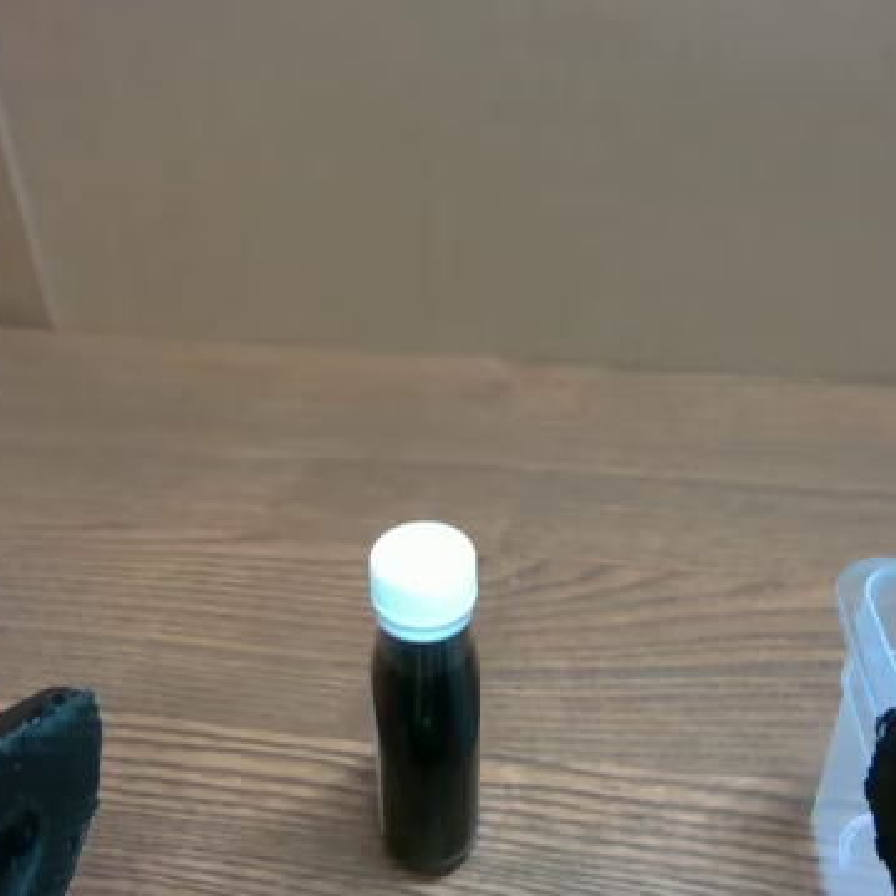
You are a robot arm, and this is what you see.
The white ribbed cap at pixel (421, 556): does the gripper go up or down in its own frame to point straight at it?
You'd move down.
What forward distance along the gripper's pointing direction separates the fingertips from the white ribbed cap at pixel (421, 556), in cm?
About 11.5 centimeters.
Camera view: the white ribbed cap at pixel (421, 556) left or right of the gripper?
Left for the white ribbed cap at pixel (421, 556).
